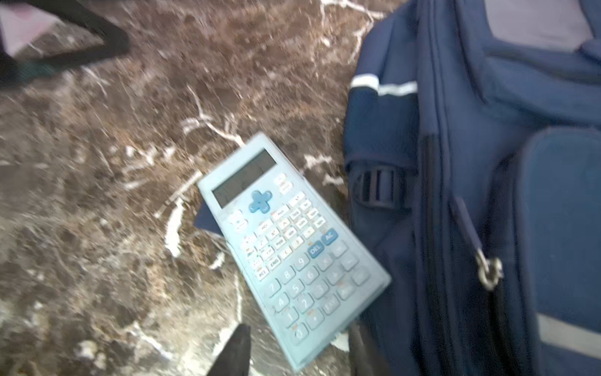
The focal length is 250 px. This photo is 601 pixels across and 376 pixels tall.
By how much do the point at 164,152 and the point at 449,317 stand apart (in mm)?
265

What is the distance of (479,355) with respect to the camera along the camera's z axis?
0.13m

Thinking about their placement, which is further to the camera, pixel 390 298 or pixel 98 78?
pixel 98 78

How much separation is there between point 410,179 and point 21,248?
0.34 metres

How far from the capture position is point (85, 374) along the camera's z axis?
0.653 ft

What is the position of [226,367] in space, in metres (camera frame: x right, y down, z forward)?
(-0.020, 0.045, 0.070)

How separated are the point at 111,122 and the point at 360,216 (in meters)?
0.27

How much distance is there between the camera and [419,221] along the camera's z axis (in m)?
0.16

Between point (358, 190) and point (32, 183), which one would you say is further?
point (32, 183)

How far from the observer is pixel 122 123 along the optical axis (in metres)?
0.26

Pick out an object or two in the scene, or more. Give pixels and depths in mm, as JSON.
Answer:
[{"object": "calculator", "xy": [290, 245], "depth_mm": 185}]

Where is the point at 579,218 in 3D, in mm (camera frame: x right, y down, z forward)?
(138, 14, 126)

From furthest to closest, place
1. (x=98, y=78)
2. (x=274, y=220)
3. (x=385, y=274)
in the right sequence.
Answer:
(x=98, y=78)
(x=274, y=220)
(x=385, y=274)

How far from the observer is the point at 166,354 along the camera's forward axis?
0.20 meters

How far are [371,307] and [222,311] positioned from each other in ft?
0.40

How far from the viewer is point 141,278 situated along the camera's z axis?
8.64 inches

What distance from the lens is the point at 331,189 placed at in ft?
0.81

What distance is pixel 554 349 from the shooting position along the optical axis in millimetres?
111
